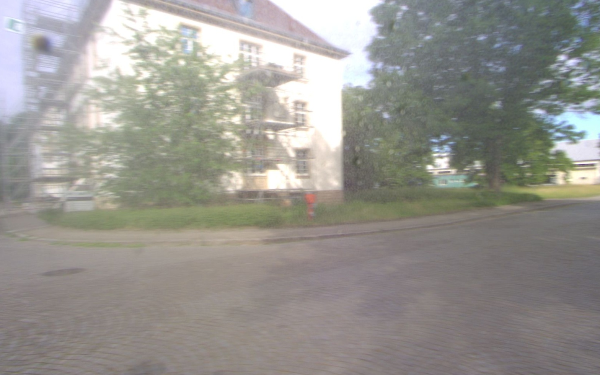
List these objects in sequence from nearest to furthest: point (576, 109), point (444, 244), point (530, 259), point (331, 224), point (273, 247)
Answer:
1. point (530, 259)
2. point (444, 244)
3. point (273, 247)
4. point (331, 224)
5. point (576, 109)

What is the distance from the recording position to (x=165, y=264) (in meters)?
7.71

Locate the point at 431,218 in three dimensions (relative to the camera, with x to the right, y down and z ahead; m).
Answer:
(5.63, 1.27, 15.63)

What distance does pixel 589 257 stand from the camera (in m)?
6.96

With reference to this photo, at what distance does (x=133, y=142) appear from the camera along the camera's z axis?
1608 cm

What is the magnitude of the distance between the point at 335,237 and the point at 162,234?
571 cm

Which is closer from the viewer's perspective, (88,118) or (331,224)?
(331,224)

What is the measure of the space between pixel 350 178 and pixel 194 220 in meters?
34.1

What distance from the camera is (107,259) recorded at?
8.80 metres

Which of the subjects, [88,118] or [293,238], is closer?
[293,238]

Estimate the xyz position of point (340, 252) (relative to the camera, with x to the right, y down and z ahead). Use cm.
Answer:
(92, 140, 836)

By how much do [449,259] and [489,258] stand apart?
2.50ft

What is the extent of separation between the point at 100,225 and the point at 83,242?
97.5 inches

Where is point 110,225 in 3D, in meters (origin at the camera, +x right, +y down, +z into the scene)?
(-7.05, 1.37, 14.52)

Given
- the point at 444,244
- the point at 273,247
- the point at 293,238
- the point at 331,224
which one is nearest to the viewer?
the point at 444,244

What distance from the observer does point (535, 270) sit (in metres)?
6.10

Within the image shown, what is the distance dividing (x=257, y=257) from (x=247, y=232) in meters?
4.31

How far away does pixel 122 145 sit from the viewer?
15.3m

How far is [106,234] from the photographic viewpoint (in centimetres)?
1327

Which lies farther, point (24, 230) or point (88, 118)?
point (88, 118)

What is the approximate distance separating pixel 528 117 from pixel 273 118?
17.6 metres

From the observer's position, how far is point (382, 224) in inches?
552

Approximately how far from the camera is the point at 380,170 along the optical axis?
4969 centimetres
